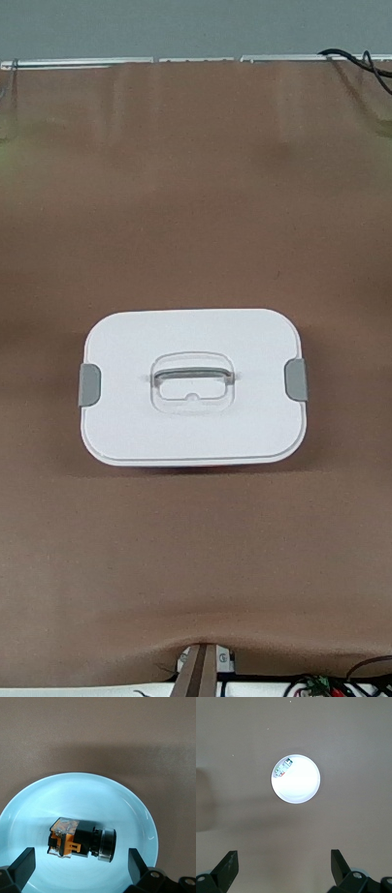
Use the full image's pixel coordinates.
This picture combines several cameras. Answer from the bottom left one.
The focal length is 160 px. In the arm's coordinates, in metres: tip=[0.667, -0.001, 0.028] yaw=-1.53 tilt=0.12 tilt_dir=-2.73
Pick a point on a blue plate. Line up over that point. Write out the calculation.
Blue plate: pixel (21, 815)
Where the gripper would land: (81, 856)
Error right in the picture ≈ -0.066 m
Error up in the picture ≈ 0.039 m
Picture right, in the arm's axes = (cos(yaw), sin(yaw)) = (cos(-1.53), sin(-1.53)) = (0.041, -0.999)
Picture up, in the arm's axes = (-sin(yaw), cos(yaw)) = (0.999, 0.041)
Move = error right × picture right + error up × picture up = -0.066 × (0.041, -0.999) + 0.039 × (0.999, 0.041) = (0.036, 0.068) m
Goal = tip + move = (0.667, -0.001) + (0.036, 0.068) = (0.703, 0.067) m
Distance to move = √(0.036² + 0.068²) = 0.077 m
Already lined up (within 0.02 m)? 0.077 ≥ 0.02, so no
